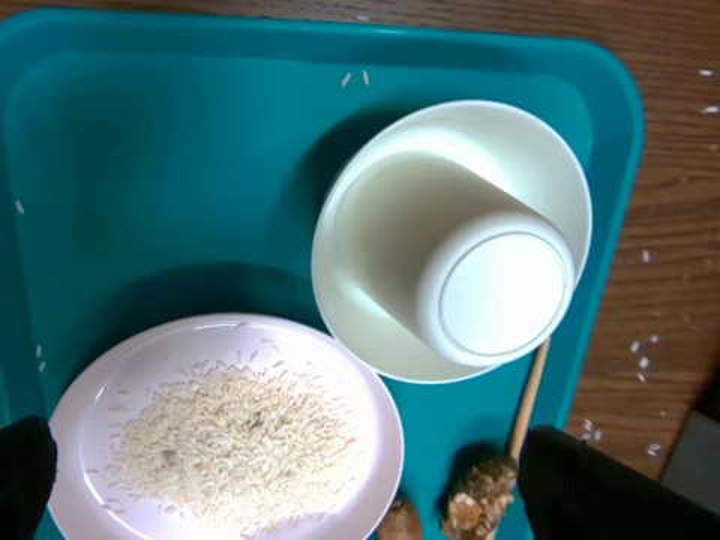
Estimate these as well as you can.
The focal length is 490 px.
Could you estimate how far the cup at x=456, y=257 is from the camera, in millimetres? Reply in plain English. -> Along the camera's viewing axis, the cup at x=456, y=257 is 153 millimetres out.
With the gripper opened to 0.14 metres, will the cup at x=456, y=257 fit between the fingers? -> yes
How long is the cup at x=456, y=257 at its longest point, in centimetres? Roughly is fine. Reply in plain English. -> The estimated length of the cup at x=456, y=257 is 9 centimetres.
